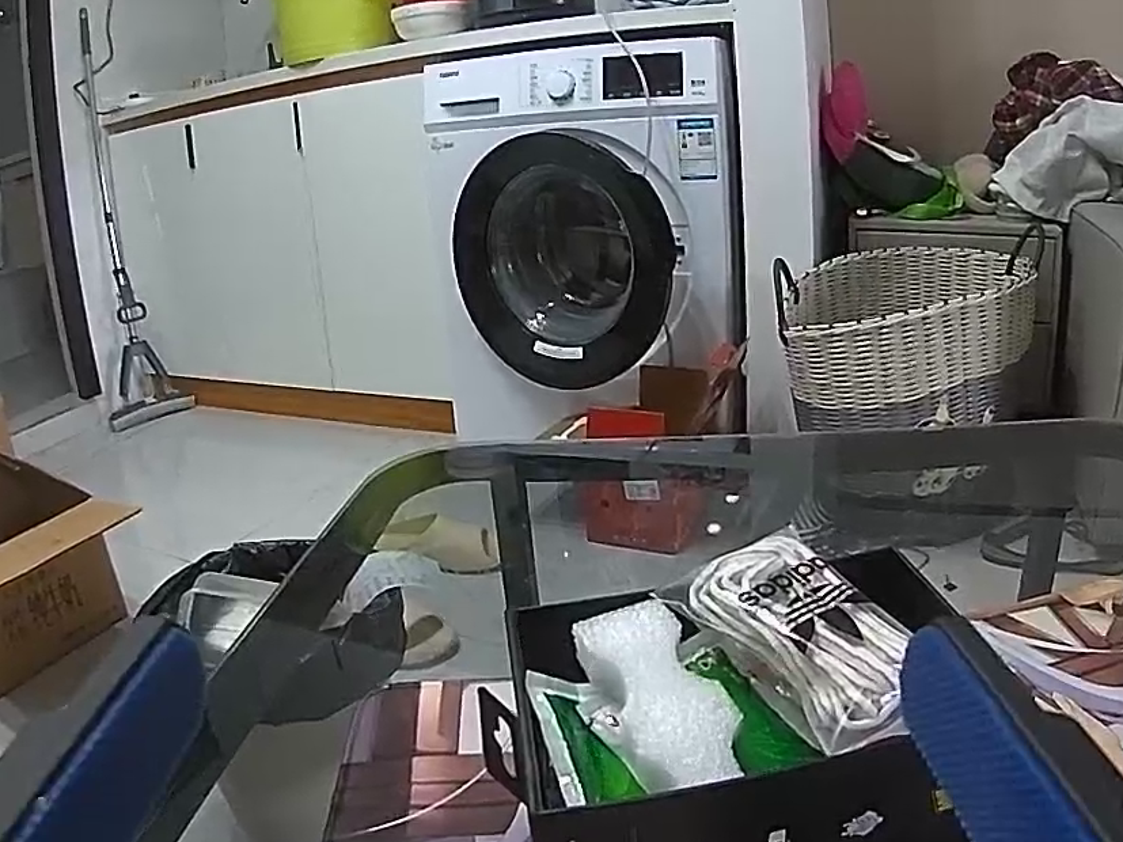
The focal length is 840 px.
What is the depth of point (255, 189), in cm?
193.6
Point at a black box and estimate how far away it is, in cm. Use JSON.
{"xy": [751, 841], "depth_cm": 23.6}
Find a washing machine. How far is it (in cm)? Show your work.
Position in the image: (585, 197)
Endpoints: (440, 247), (737, 227)
Apparent size = √((737 - 440)² + (247 - 227)²) = 298 px
Actual size ≈ 57.4 cm
Depth = focal length × actual size / apparent size = 840 × 57.4 / 298 = 161.8 cm
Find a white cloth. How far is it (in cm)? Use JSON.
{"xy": [1091, 148], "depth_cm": 131.2}
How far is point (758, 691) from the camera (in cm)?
29.0
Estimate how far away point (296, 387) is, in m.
2.079
